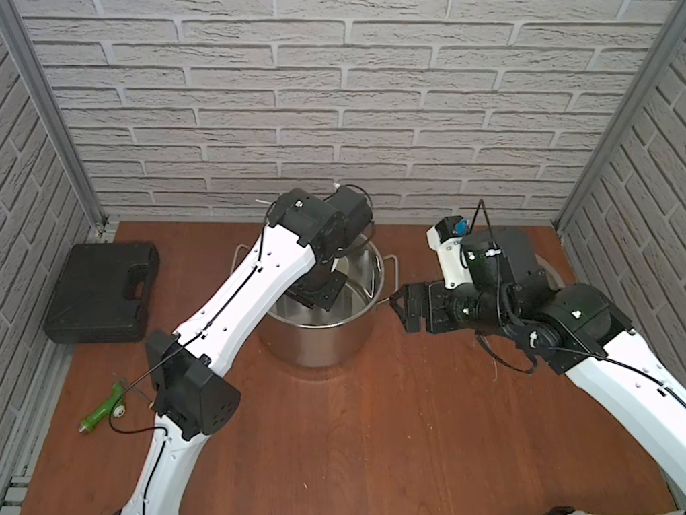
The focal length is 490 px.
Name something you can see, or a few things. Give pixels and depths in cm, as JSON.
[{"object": "black plastic tool case", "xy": [103, 290], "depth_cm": 102.0}, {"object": "green plastic hose nozzle", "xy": [106, 407], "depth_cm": 89.6}]
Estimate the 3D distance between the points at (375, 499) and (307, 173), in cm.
71.3
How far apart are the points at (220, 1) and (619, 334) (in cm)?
80.5
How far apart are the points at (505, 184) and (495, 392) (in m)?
0.520
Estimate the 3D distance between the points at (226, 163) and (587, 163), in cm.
83.6
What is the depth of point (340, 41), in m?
0.918
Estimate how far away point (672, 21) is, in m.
0.867
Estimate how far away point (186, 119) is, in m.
1.053
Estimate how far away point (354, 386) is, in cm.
95.1
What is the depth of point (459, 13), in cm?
88.0
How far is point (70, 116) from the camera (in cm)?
103.9
